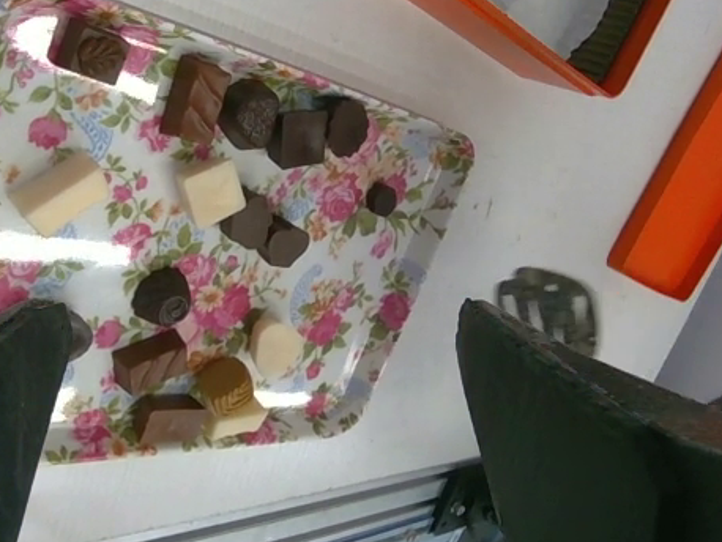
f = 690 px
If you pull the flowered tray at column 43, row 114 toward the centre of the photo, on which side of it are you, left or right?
right

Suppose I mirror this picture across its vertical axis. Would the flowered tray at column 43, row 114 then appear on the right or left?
right

